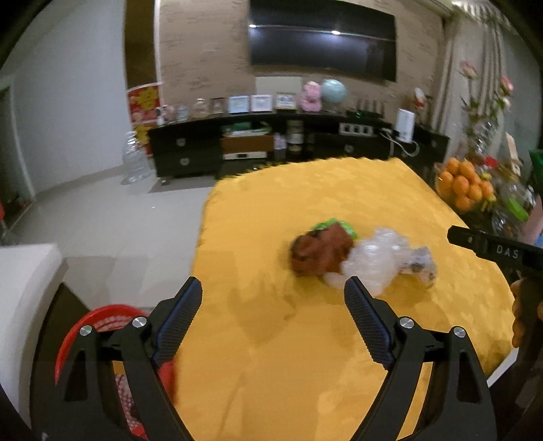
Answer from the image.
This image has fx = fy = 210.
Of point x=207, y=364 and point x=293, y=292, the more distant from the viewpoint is point x=293, y=292.
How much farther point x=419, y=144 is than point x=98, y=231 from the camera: 25cm.
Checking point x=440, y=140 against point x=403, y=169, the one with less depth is point x=403, y=169.
